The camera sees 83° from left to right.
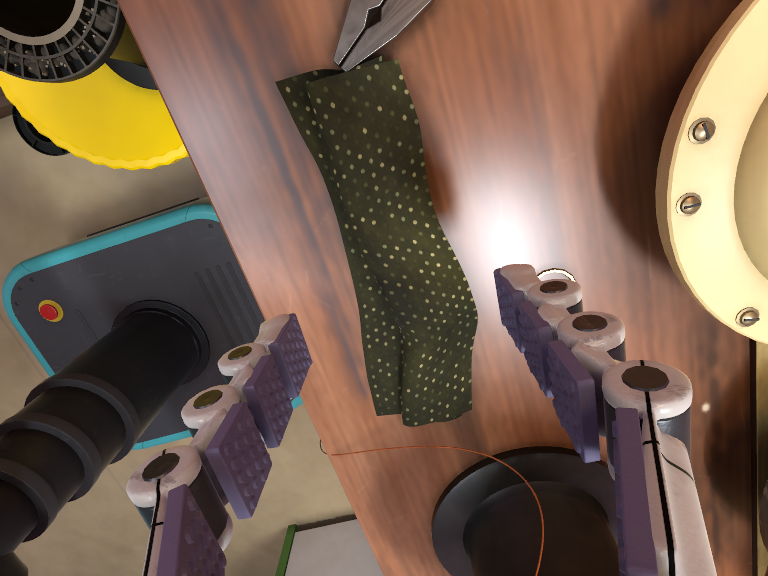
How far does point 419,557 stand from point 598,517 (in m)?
0.130

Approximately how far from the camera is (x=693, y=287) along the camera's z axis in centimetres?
18.4

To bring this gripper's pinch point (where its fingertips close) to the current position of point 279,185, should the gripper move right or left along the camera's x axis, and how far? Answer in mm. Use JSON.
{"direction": "left", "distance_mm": 58}

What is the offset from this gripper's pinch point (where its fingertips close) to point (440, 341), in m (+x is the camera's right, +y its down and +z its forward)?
(0.026, 0.013, 0.090)

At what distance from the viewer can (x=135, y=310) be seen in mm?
844

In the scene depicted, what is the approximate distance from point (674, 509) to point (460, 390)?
0.190m

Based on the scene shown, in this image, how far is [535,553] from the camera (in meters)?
0.238

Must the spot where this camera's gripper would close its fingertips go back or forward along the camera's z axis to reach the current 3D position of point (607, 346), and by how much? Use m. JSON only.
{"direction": "back", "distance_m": 0.050}

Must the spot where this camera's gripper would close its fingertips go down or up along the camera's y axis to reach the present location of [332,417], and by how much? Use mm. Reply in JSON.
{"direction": "down", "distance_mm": 65}

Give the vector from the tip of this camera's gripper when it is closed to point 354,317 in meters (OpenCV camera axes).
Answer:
(-0.022, 0.000, 0.098)

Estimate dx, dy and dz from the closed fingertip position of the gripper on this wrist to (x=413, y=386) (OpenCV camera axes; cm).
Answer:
(1.2, 3.9, 9.8)

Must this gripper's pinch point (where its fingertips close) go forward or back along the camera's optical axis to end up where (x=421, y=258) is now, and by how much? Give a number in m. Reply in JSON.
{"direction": "forward", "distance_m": 0.074}

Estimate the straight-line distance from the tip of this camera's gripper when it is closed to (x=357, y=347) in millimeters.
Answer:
109

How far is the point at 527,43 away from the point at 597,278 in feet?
0.404

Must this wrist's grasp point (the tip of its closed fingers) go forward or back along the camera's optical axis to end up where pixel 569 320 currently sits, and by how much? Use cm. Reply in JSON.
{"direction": "back", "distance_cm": 4.0}

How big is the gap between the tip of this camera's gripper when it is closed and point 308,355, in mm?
40

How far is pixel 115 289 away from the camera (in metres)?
0.836

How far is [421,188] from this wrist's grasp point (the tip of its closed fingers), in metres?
0.088

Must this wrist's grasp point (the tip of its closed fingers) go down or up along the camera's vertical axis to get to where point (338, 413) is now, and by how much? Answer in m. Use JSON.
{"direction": "down", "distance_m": 0.062}

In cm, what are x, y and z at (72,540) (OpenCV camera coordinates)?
(-103.8, 84.2, 144.3)
